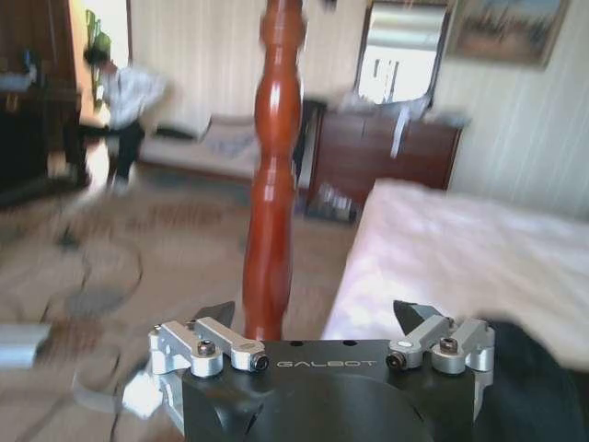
Question: Let me know the depth of the surface at 47,408. Round it. Write numbers in words.
Answer: four feet

Question: I'd like the distance from the camera to the surface at 399,59. Round it. Write numbers in words.
Answer: eleven feet

Question: I'd like the distance from the camera to the surface at 327,254. Round it. Write numbers in words.
Answer: eight feet

Question: Where along the depth axis is the surface at 421,29, counting from the camera? Round it. Write numbers in words.
Answer: ten feet

Question: Compute the depth of the surface at 43,43 in camera coordinates. Round it. Write numbers in words.
Answer: twelve feet

Question: Is the surface at 323,136 at less than 7 feet from the camera? (yes/no)
Answer: no

Question: Depth to the surface at 348,109, please. Round it. Write numbers in words.
Answer: ten feet

